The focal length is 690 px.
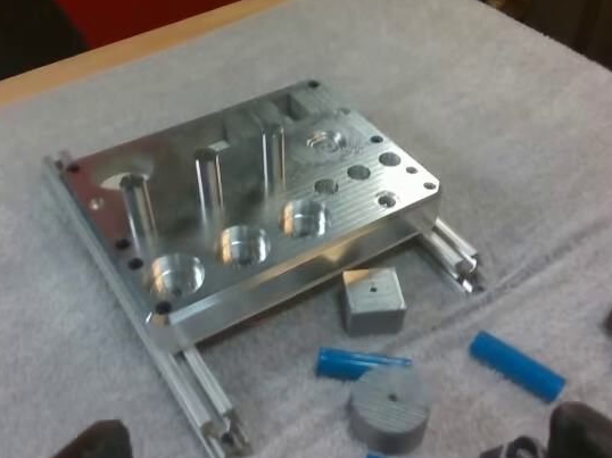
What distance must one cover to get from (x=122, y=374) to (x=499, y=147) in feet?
1.318

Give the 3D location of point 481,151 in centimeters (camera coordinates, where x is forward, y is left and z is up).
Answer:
(65.6, -16.6, 7.3)

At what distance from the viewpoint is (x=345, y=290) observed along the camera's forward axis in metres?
0.500

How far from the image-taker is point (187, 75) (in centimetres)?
74.4

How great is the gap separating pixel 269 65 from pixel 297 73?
3.4 centimetres

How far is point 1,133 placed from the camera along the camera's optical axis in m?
0.669

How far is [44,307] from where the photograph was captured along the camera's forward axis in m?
0.521

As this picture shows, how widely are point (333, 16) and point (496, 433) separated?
0.552m

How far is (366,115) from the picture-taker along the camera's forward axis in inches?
27.37

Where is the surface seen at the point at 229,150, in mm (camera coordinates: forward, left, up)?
(563, 62, 63)

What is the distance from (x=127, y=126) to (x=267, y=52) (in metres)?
0.190

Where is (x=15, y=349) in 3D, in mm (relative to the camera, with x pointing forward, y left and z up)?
(494, 206, -86)

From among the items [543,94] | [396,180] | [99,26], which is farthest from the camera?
[99,26]

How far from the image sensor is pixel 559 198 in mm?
611

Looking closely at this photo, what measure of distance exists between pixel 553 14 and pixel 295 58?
1678mm

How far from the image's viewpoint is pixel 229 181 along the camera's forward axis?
1.760ft

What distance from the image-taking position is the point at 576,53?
0.779 meters

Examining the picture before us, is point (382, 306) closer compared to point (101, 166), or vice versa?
point (382, 306)

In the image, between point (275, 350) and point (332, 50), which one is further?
point (332, 50)

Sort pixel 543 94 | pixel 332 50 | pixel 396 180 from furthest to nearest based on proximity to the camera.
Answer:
pixel 332 50 > pixel 543 94 > pixel 396 180

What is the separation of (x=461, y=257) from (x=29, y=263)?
339mm

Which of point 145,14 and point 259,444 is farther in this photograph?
point 145,14

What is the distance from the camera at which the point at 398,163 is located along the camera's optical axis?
558 millimetres
